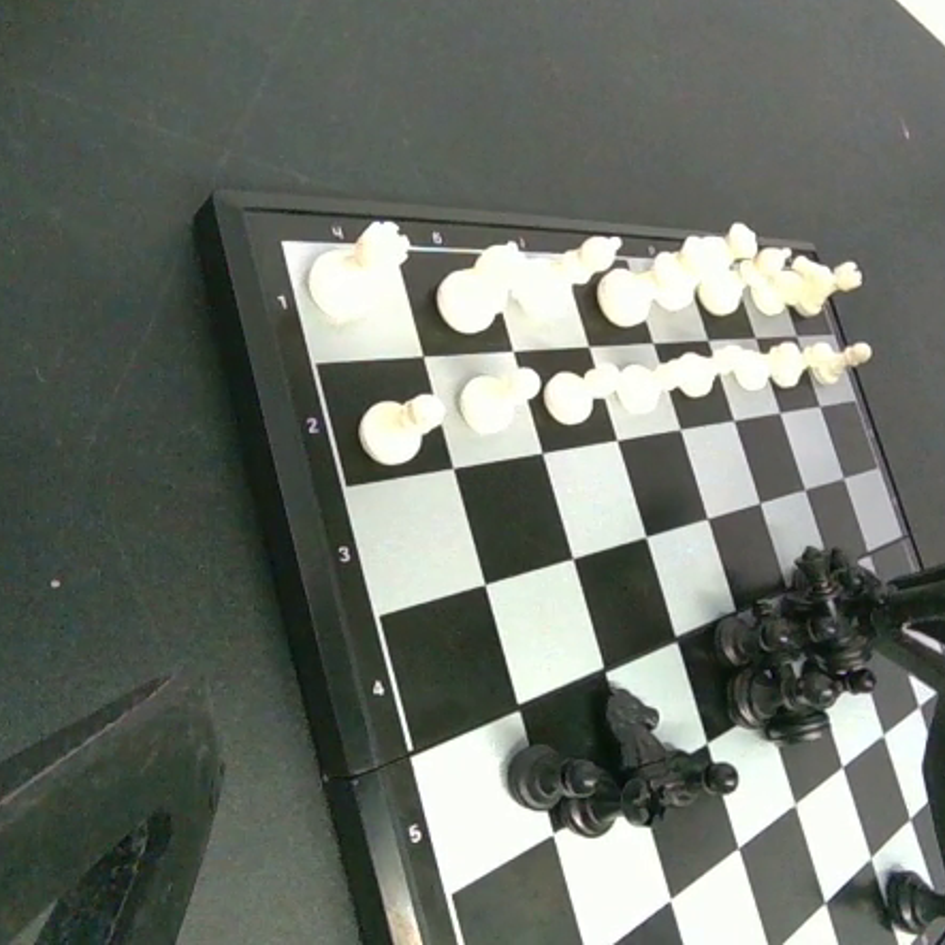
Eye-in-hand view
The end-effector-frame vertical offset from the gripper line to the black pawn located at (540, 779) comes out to 9 cm down.
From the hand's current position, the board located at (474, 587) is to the left.
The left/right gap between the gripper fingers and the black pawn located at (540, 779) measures 1 cm left.
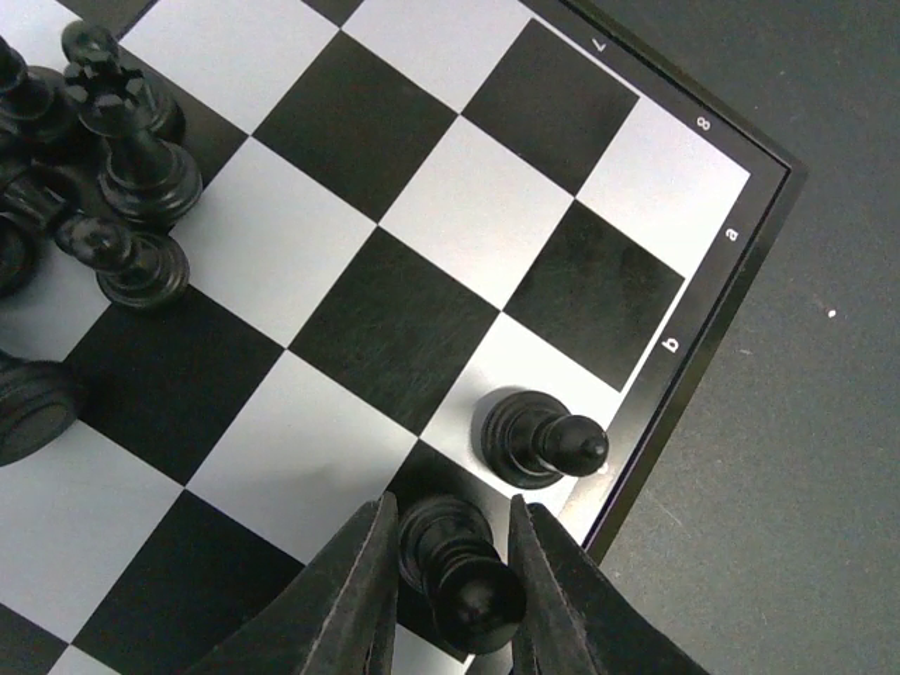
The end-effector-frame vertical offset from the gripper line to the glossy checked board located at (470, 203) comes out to 5 cm up.
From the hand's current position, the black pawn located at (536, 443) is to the right.
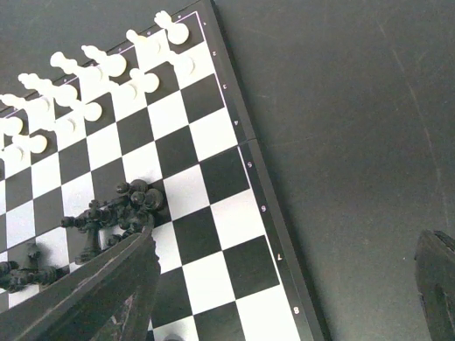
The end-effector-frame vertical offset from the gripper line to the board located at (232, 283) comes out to 11 cm down.
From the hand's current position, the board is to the left.
